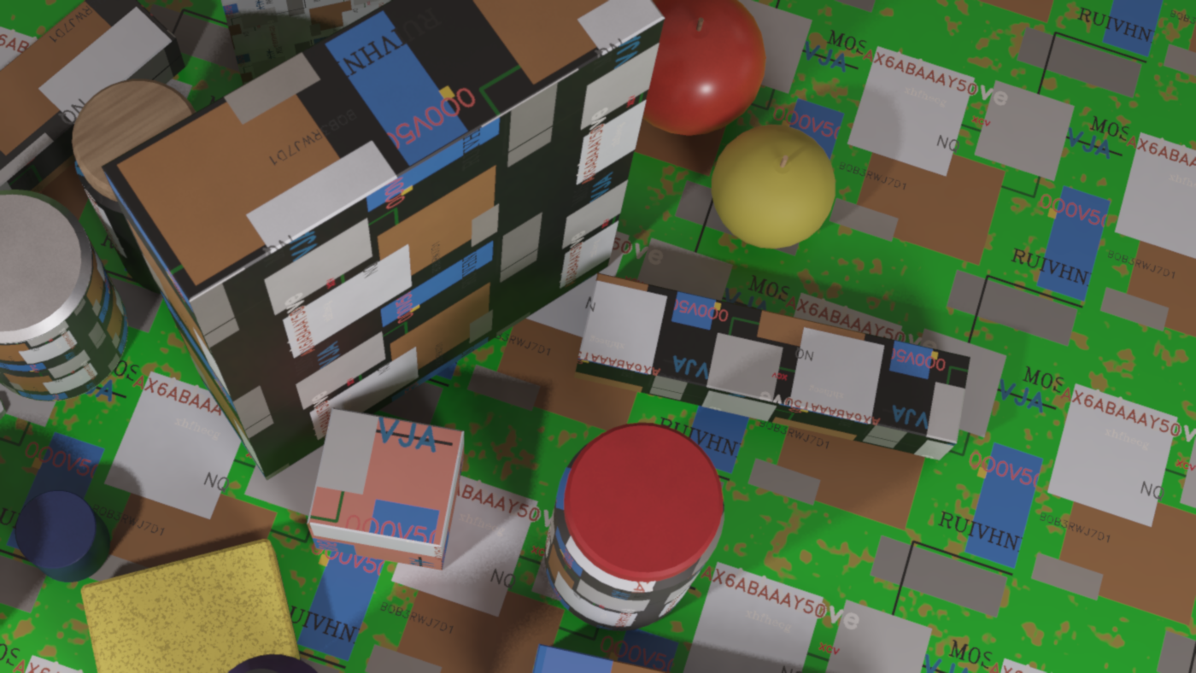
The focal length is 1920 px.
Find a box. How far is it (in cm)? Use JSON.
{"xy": [386, 488], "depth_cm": 90.2}
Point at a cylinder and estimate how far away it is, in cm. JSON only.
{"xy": [62, 535], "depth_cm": 90.7}
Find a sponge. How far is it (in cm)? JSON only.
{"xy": [192, 614], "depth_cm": 90.7}
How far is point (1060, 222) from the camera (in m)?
1.033
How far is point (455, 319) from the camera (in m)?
0.917
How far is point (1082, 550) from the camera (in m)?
0.981
